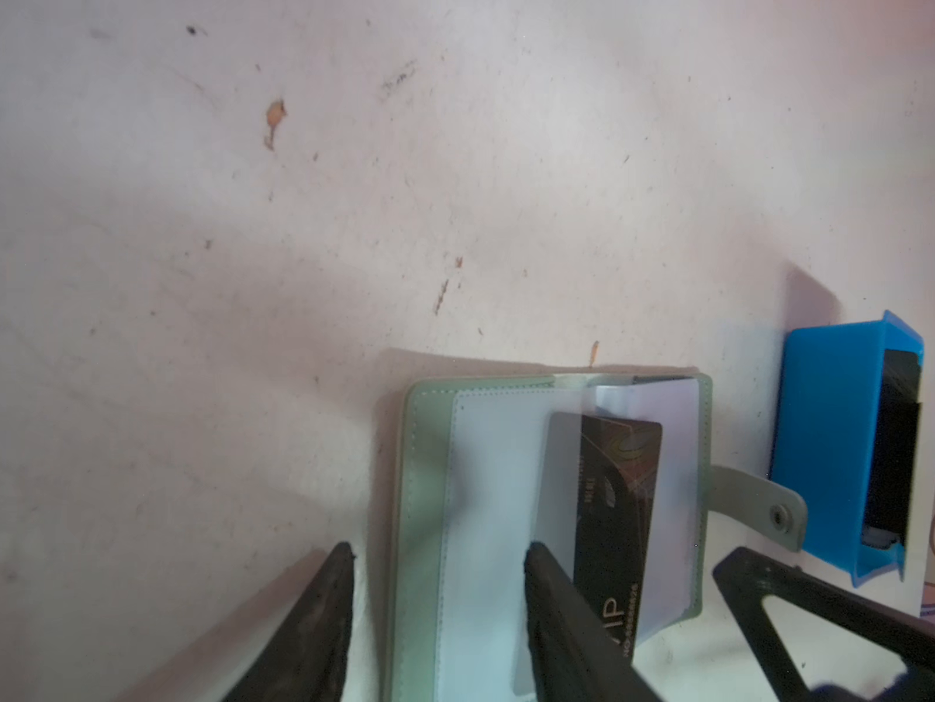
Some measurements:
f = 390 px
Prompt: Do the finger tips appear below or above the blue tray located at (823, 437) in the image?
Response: Below

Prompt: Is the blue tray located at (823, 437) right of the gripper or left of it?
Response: Right

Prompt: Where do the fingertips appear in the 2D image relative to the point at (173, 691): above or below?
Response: Above

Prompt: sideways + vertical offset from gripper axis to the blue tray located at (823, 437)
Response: 0.207 metres right, 0.048 metres down

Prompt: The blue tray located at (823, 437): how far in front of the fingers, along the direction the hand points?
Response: ~0.103 metres

